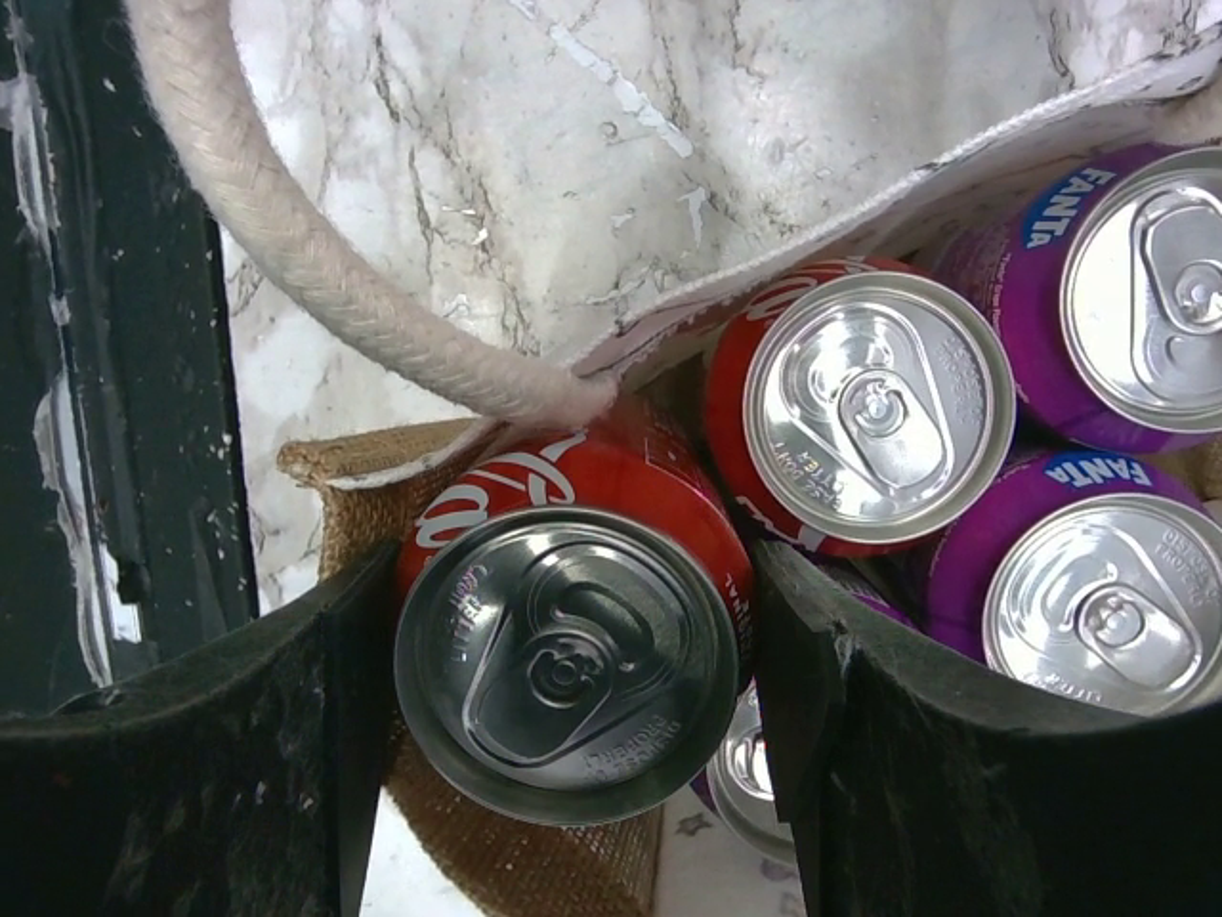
Prompt: Please tell me the depth of the purple Fanta can at (1096, 285) as seen from the camera. I need it in millimeters. No need to be exact. Write numbers in words.
Response: One hundred forty-four millimetres

Prompt: gripper aperture needed for the red can at (860, 392) (millimeters)? No need to be exact. Write numbers in words.
Response: Fifty-nine millimetres

Prompt: Please compare the canvas bag at (375, 478) and the red can at (860, 392) and say which is nearer to the camera.
Response: The canvas bag

